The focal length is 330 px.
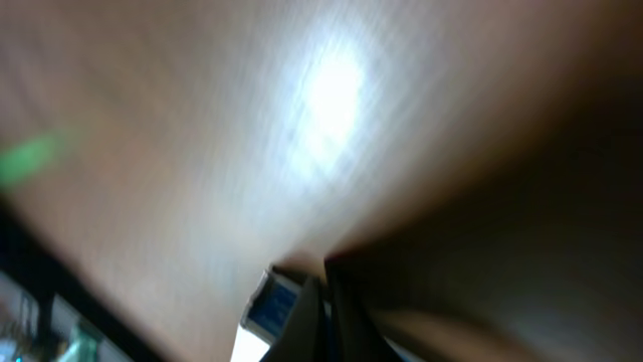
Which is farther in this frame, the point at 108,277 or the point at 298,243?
the point at 108,277

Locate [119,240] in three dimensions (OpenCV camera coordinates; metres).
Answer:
(-0.095, 0.029, 0.154)

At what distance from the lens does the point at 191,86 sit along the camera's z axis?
0.080m

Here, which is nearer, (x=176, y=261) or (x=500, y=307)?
(x=500, y=307)

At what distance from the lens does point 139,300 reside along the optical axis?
191 mm

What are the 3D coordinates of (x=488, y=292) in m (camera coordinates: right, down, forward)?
(0.039, 0.026, 0.074)

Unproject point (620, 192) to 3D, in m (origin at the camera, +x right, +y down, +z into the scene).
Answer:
(0.048, 0.002, 0.052)

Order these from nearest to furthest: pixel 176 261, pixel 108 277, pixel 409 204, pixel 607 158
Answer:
pixel 607 158 → pixel 409 204 → pixel 176 261 → pixel 108 277

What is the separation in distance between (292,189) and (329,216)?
0.012 m

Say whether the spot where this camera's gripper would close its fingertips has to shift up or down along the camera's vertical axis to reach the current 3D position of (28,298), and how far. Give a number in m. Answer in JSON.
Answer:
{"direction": "down", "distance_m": 0.044}

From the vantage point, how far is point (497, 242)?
66mm

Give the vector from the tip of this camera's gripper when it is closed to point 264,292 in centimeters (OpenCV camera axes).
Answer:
(-1.8, 0.4, 1.6)

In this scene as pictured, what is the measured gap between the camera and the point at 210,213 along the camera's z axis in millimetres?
107

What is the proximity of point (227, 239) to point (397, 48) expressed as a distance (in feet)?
0.275

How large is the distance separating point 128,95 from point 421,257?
91 mm

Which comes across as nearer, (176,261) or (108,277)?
(176,261)

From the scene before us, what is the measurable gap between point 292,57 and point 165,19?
1.29 inches

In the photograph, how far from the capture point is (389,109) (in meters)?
0.060

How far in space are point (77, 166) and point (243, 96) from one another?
0.100 metres

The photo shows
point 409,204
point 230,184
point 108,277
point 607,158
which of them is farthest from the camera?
point 108,277

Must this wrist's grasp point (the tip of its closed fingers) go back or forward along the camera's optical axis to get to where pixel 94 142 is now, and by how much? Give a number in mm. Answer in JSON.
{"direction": "forward", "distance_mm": 20}

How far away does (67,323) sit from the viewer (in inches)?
9.00

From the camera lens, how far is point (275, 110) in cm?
7.2

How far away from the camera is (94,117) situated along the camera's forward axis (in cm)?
10.6

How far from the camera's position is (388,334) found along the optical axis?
3.94 inches

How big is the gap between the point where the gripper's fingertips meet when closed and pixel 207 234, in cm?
4.7
